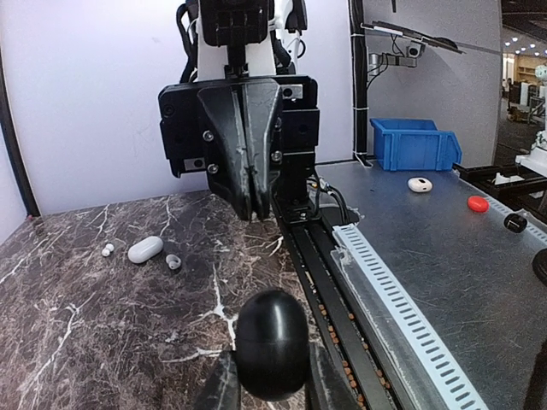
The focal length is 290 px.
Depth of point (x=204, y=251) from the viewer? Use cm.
It's roughly 47.6 cm from the lens.

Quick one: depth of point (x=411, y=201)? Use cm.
Its depth is about 56.2 cm.

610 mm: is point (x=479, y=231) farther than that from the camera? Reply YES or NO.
NO

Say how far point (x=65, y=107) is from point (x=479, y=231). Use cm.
Around 100.4 cm.

